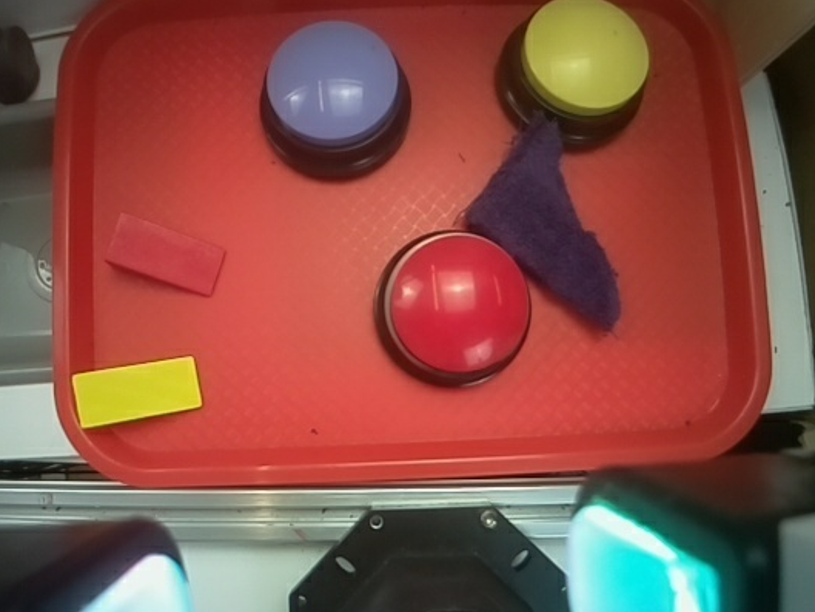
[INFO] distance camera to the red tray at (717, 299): 0.296 m
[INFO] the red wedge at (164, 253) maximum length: 0.061 m
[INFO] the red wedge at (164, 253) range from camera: 0.284 m
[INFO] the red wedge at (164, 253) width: 0.029 m
